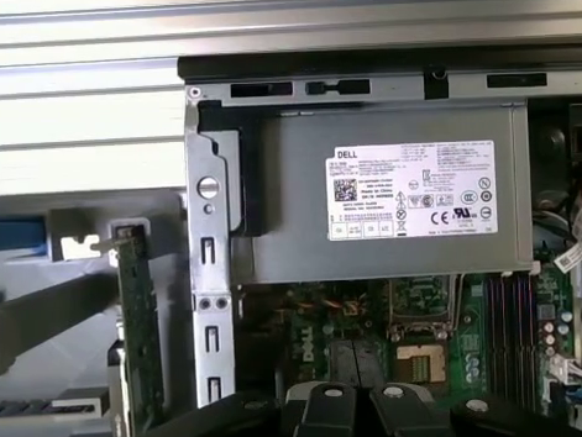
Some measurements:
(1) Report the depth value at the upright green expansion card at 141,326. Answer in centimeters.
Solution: 33.1
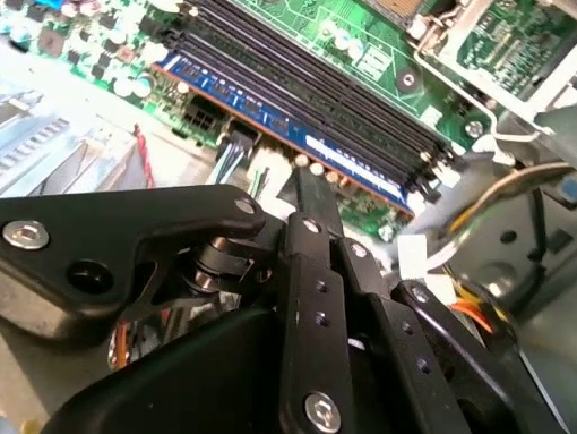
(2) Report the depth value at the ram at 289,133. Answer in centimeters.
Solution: 19.9
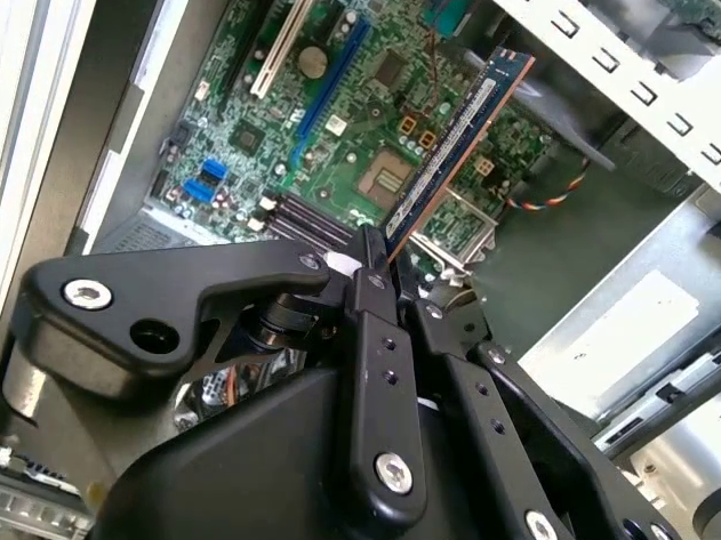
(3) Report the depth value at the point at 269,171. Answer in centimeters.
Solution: 35.7
